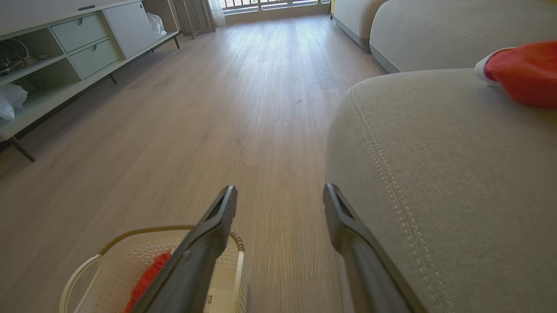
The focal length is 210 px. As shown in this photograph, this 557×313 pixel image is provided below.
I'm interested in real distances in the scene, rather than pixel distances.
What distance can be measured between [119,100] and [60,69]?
324 millimetres

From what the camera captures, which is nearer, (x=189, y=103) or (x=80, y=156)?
(x=80, y=156)

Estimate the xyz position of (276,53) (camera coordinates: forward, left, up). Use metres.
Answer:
(1.698, 0.013, 0.822)

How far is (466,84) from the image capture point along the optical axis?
0.959 ft

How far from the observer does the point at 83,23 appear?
1173 millimetres

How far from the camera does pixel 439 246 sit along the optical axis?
0.533 ft

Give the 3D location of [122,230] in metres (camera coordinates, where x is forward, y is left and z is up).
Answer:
(0.621, 0.459, -0.215)

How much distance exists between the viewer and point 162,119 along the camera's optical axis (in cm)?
110.6

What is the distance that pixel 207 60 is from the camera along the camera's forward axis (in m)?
1.787

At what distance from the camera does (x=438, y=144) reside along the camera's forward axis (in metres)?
0.224

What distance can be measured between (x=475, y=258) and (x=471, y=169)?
84mm

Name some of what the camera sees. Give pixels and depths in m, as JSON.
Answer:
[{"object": "seat", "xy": [435, 174], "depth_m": 0.201}, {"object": "pale low cabinet", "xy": [65, 52], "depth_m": 1.077}, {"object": "basket", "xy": [130, 260], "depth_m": 0.418}]

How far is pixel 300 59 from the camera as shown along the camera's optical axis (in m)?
1.525

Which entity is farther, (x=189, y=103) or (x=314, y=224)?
(x=189, y=103)

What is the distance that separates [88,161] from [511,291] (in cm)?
124.9

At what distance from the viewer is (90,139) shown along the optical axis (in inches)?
41.23

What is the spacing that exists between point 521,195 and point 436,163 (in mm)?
64

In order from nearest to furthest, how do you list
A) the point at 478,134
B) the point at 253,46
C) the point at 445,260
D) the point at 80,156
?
the point at 445,260
the point at 478,134
the point at 80,156
the point at 253,46
